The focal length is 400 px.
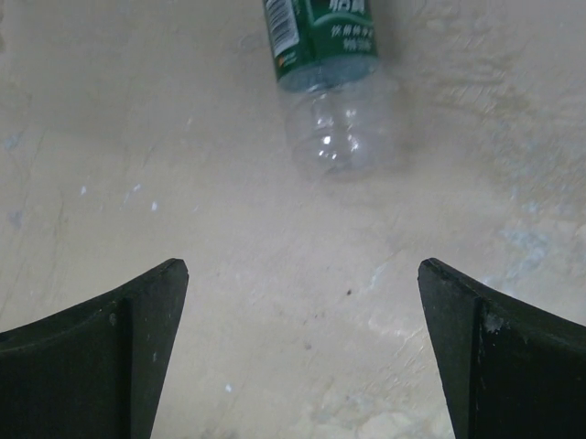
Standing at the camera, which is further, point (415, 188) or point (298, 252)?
point (298, 252)

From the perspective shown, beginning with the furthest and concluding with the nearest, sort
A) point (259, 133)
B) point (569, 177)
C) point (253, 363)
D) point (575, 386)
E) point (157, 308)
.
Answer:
point (253, 363), point (259, 133), point (569, 177), point (157, 308), point (575, 386)

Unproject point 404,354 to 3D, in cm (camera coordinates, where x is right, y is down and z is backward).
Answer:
(8.2, 10.0, -28.7)

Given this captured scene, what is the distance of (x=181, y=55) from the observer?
0.998ft

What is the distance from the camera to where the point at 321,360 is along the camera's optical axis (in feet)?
1.005

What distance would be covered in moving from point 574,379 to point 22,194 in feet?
1.401

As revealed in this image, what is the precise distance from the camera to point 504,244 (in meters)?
0.257

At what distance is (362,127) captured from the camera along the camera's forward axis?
0.273 meters

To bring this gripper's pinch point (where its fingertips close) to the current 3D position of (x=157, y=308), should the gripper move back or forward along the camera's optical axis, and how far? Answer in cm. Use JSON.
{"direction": "back", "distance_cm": 2.9}

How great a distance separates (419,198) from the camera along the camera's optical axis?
0.269 m

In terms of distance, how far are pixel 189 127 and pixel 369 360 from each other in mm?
226

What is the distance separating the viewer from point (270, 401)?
0.324 meters

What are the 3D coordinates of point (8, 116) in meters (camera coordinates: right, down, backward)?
(-0.255, -0.092, -0.359)

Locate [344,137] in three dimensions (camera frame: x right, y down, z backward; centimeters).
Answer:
(3.6, -5.7, -27.7)

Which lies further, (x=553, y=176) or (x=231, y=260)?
(x=231, y=260)

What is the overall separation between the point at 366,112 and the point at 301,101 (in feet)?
0.149

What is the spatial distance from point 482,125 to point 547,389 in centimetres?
21.8

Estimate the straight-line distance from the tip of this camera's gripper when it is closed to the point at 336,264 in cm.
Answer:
14.7

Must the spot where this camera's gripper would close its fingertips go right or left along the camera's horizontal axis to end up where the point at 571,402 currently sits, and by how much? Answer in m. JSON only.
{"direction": "right", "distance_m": 0.042}

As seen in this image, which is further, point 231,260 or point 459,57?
point 231,260

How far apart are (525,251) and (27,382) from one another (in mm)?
273

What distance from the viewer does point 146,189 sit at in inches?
12.96

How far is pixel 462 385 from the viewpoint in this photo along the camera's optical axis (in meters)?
0.107

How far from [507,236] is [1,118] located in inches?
16.98

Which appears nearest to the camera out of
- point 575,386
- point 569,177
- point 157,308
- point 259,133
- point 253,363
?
point 575,386

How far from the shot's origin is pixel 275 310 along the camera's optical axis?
311 mm

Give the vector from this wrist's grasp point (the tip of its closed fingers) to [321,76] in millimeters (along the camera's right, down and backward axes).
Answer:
(13, -97, -71)
